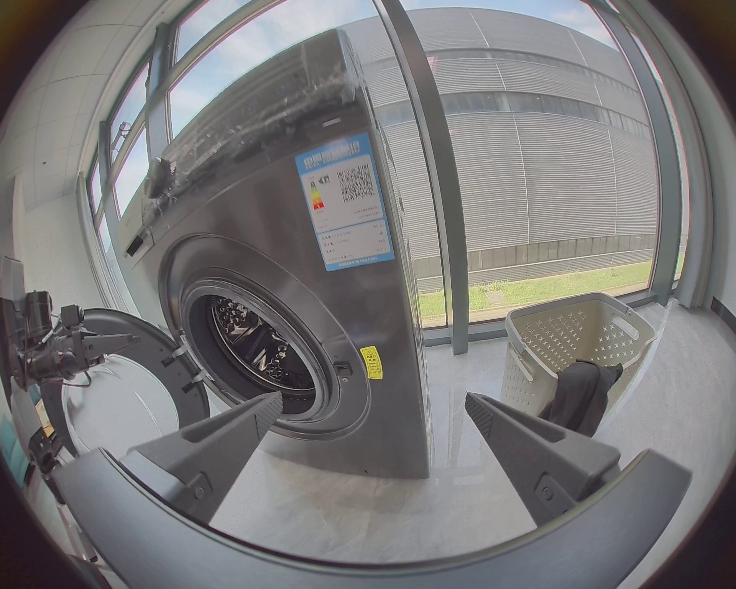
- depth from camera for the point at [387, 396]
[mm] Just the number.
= 257
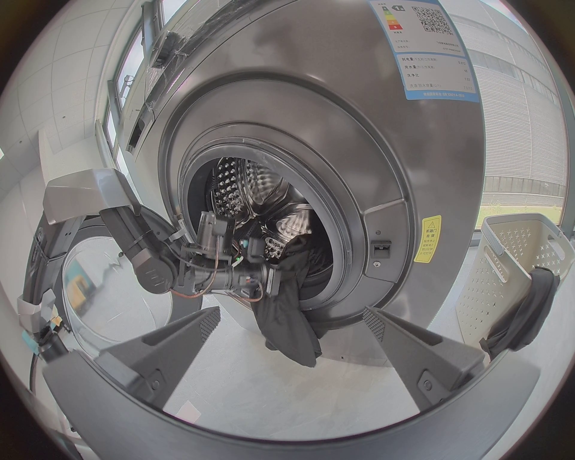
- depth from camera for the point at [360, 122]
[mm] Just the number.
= 99
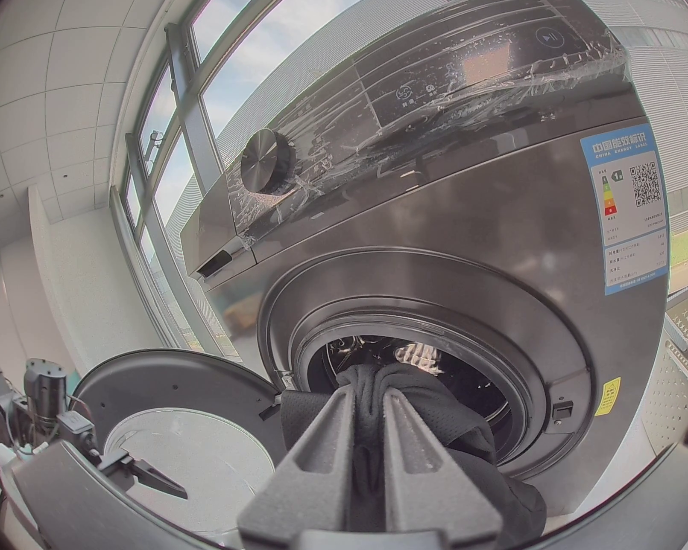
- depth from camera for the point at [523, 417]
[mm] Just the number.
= 161
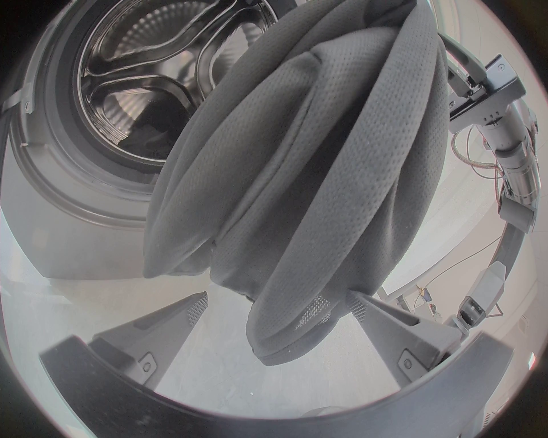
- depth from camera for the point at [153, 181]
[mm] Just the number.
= 178
